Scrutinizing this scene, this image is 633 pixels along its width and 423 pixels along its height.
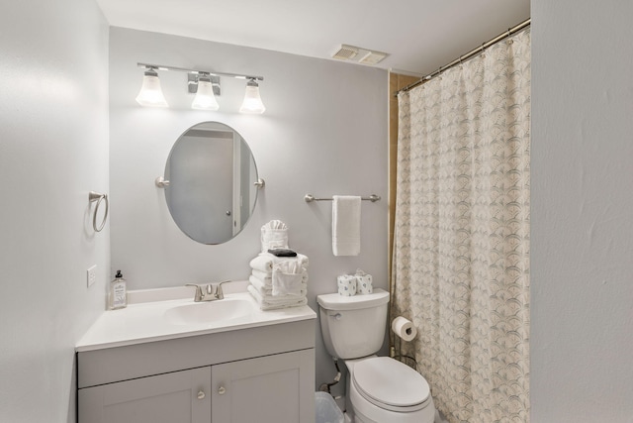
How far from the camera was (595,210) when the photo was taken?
17.3 inches

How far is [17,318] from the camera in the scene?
0.79 m

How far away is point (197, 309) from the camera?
169cm

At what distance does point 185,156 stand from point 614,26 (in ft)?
5.88

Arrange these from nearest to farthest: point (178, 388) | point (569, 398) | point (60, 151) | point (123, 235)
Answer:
1. point (569, 398)
2. point (60, 151)
3. point (178, 388)
4. point (123, 235)

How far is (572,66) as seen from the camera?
0.47 metres

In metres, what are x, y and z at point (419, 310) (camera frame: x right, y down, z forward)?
(0.66, 0.64, 1.98)

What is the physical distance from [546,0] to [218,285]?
1765 mm

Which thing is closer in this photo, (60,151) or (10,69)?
(10,69)

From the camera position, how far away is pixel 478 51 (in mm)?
1564

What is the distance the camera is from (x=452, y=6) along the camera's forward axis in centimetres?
150

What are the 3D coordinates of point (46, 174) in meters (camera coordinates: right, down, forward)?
(-0.86, -0.12, 0.98)

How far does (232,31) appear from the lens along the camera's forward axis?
1691mm

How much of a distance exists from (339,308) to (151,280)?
109 cm

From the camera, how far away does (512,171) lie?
140 cm

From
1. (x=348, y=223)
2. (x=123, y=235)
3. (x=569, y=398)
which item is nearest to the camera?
(x=569, y=398)

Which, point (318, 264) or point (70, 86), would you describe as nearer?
point (70, 86)

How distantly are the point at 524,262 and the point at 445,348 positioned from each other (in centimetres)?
74

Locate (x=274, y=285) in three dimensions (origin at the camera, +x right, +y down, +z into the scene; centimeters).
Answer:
(-22, 38, 158)

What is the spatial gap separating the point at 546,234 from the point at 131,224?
71.9 inches

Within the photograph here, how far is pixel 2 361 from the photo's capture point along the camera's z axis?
2.36 ft

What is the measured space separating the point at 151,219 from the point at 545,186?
1780 millimetres
